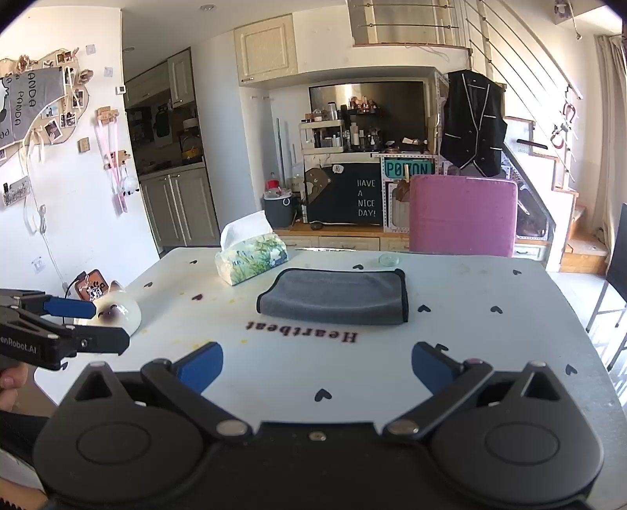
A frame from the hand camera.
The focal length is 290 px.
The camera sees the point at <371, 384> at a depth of 0.41m.
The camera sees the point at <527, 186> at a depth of 1.66m.
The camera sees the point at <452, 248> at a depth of 1.79m.
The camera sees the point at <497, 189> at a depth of 1.58m.
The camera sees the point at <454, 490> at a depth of 0.04m.
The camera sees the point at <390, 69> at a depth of 1.66m.
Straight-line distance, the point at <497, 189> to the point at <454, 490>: 1.99m.
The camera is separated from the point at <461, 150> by 1.66m.
